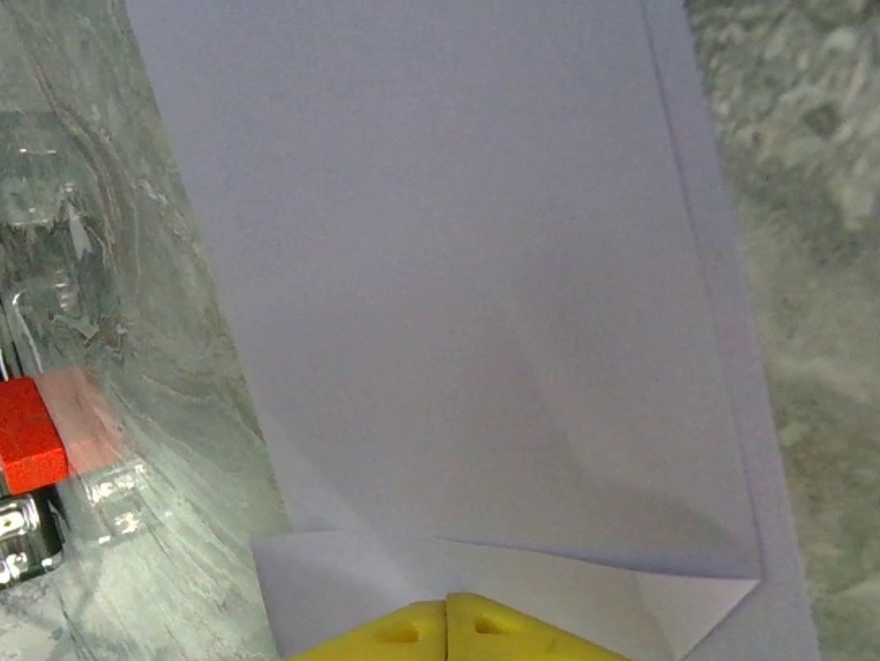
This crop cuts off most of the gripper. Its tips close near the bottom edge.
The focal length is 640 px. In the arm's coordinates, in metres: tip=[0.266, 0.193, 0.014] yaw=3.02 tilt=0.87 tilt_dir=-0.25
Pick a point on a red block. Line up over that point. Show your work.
Red block: pixel (10, 406)
Going straight down, the gripper lands at: (463, 621)
Error right in the image ≈ -0.357 m
Error up in the image ≈ -0.059 m, after correcting for the viewing angle (in raw pixels, the point is above the landing spot)
Image right, in the arm's axes = (cos(yaw), sin(yaw)) = (cos(3.02), sin(3.02)) = (-0.993, 0.121)
Image up, in the arm's axes = (-sin(yaw), cos(yaw)) = (-0.121, -0.993)
Move = error right × image right + error up × image up = -0.357 × (-0.993, 0.121) + (-0.059) × (-0.121, -0.993) = (0.362, 0.015) m
Goal = tip + move = (0.266, 0.193) + (0.362, 0.015) = (0.628, 0.208) m
Distance to move = √(0.362² + 0.015²) = 0.362 m
Lined up before moving (within 0.02 m)? 0.362 ≥ 0.02, so no
